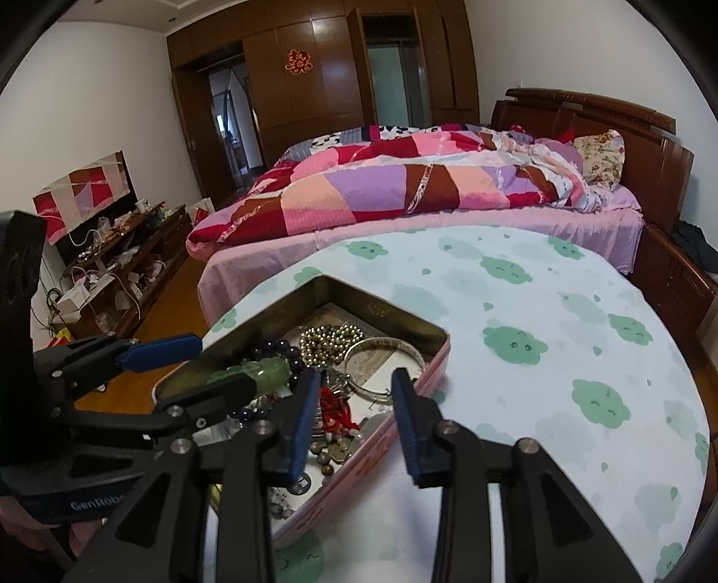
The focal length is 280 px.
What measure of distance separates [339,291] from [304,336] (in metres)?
0.058

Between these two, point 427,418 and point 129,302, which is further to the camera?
point 129,302

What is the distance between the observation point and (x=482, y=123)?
253.4 centimetres

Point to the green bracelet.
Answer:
(265, 372)

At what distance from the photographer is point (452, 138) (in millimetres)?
1031

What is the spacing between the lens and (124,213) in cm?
145.9

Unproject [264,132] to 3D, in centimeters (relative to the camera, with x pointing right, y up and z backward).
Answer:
(-101.1, 203.0, -263.6)

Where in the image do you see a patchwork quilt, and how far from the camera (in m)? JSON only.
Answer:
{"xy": [404, 189], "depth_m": 0.790}

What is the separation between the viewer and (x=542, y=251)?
0.316 metres

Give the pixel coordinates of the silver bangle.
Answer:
(386, 363)

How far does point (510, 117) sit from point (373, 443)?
9.039ft

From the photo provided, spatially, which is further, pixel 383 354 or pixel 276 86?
pixel 276 86

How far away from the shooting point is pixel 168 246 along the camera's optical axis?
1.749 metres

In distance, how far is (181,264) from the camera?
1.935 m

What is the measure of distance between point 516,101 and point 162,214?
3147mm

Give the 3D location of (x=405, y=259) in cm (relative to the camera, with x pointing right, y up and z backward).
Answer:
(7.2, 6.1, -35.3)

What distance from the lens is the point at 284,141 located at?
273.6 centimetres

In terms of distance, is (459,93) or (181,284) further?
(459,93)

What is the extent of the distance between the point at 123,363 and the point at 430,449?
0.551 ft

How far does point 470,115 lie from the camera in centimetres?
252.3
